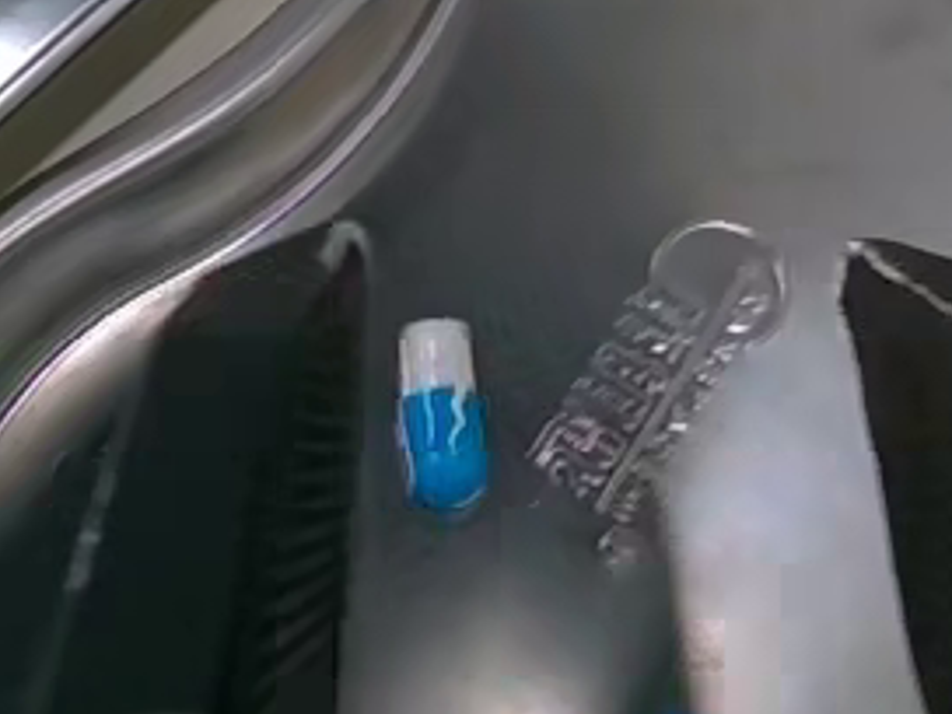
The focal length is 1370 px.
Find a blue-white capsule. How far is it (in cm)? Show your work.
Position in the image: (439, 411)
Endpoints: (442, 320), (442, 512)
Apparent size = 512 - 320 = 192 px
Actual size ≈ 2.1 cm
Distance from the camera = focal length * actual size / apparent size = 1370 * 2.1 / 192 = 15.0 cm
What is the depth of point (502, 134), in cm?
16.0
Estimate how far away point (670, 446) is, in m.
0.150
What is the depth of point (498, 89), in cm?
16.2
